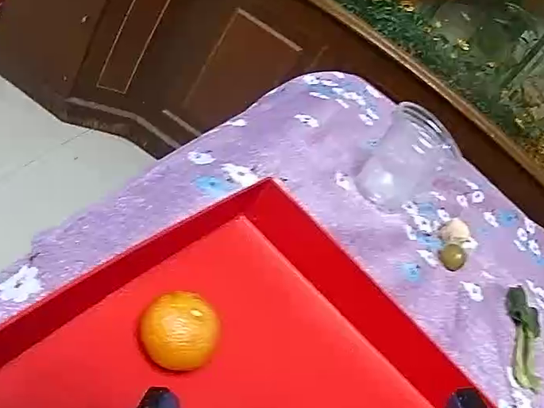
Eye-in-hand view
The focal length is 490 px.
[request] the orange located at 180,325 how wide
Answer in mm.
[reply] 33 millimeters
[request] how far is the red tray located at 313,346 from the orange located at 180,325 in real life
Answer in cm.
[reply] 9.7 centimeters
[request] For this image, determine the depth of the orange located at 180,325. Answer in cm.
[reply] 18.6 centimeters
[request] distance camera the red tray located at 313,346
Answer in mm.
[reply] 265 millimeters
